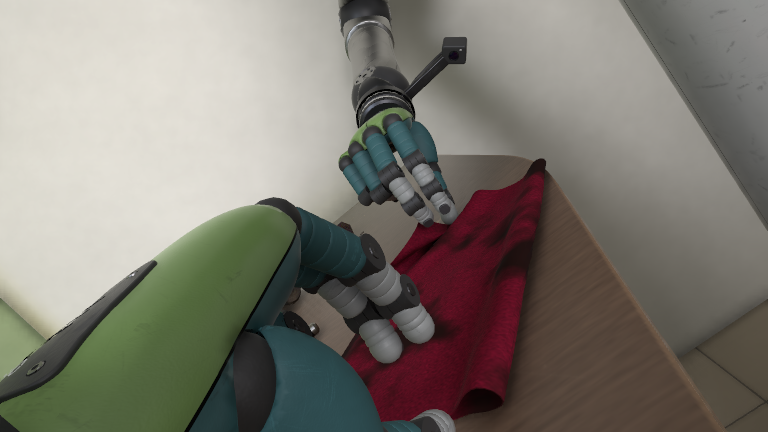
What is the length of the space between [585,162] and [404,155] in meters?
0.732

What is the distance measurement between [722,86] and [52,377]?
0.501 m

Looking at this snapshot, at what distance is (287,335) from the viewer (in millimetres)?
101

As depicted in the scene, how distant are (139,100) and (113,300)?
99.0cm

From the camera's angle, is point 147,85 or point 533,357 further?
point 147,85

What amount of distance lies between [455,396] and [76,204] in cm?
103.9

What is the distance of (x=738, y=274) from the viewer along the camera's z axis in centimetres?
104.4

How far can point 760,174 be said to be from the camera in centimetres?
43.9

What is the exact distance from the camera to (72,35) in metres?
0.914

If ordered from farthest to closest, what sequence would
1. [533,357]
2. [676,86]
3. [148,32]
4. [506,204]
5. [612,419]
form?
[148,32] > [676,86] > [506,204] > [533,357] > [612,419]

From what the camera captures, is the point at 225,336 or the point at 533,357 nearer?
the point at 225,336

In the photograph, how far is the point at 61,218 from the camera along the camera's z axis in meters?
0.998

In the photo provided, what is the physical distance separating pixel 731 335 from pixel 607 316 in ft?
3.665

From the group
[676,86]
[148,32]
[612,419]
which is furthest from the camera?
[148,32]

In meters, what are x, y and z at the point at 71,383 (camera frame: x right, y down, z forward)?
(-0.049, 0.026, 0.073)

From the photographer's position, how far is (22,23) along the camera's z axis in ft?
2.978

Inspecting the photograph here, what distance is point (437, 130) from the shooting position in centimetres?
96.4

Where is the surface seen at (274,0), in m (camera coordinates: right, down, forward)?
(-0.211, -0.415, 0.903)

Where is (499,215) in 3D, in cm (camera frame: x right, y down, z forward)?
(9.0, 0.0, 36.3)

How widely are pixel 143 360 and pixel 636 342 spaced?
6.47 inches

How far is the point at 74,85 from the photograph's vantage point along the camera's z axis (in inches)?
36.83

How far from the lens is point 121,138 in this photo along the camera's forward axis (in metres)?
0.960

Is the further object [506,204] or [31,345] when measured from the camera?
[31,345]
